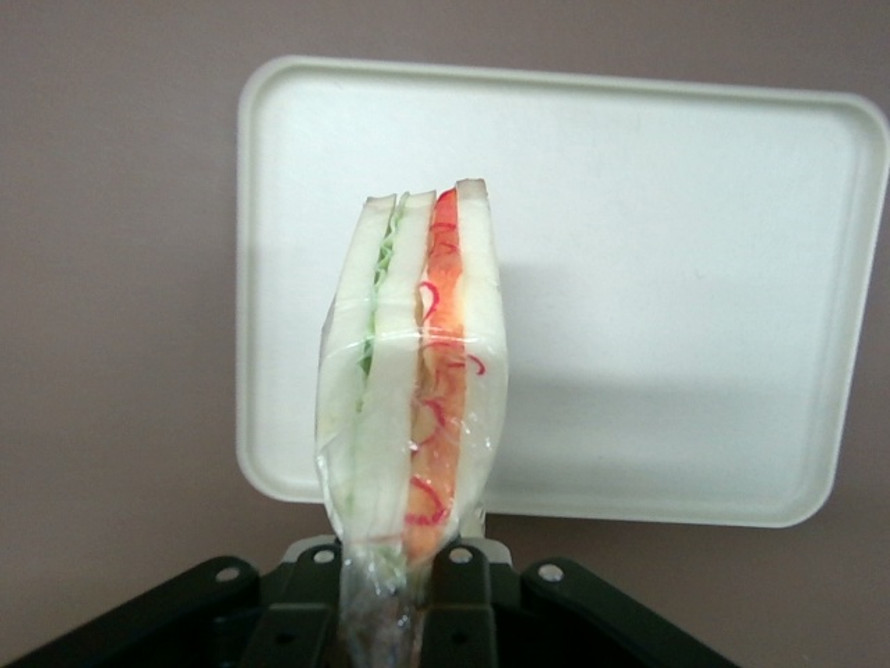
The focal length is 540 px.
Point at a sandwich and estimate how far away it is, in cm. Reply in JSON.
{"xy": [413, 375], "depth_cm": 13.0}
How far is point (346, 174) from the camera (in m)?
0.319
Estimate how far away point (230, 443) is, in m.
0.349
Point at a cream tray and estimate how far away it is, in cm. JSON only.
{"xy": [669, 277], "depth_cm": 32.7}
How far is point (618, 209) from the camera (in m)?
0.321
